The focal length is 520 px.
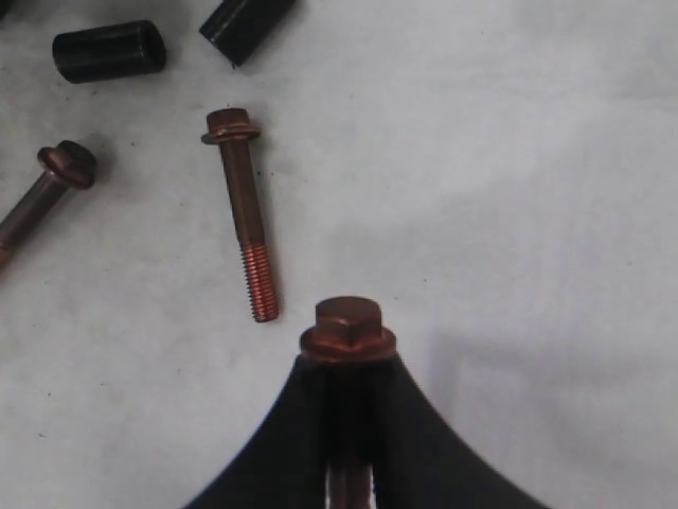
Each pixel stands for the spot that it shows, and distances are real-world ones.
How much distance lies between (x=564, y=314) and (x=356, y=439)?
0.097 meters

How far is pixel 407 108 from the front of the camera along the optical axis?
0.176 meters

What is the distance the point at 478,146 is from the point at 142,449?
15.9 centimetres

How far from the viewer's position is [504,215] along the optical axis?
0.172 meters

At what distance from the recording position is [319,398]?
0.096 metres

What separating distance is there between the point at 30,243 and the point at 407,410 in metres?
0.167

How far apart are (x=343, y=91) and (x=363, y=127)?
0.047 feet

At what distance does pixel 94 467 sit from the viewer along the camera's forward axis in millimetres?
192

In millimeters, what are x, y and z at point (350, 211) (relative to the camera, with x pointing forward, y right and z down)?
(179, 2, -7)

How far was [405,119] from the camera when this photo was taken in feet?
0.577

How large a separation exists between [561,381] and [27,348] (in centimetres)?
19.0

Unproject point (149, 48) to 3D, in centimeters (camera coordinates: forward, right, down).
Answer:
(17.5, -6.5, -6.1)

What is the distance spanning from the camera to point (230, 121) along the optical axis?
0.556 feet

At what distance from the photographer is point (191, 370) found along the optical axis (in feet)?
0.614

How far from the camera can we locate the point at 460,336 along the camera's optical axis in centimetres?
17.4

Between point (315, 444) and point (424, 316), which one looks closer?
point (315, 444)

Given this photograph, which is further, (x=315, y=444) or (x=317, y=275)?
(x=317, y=275)

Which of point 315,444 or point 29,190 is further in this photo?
point 29,190

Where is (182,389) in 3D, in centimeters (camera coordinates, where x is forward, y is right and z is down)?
(18.8, -5.7, 5.6)

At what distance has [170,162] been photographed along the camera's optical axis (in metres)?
0.187

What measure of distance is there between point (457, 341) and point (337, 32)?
0.112 metres
